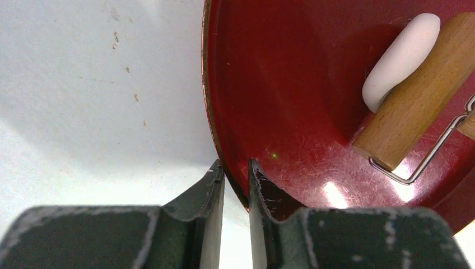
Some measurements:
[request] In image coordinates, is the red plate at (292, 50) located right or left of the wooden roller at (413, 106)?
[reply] left
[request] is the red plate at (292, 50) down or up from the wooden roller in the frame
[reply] up
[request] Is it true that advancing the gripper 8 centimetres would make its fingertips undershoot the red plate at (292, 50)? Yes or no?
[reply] no
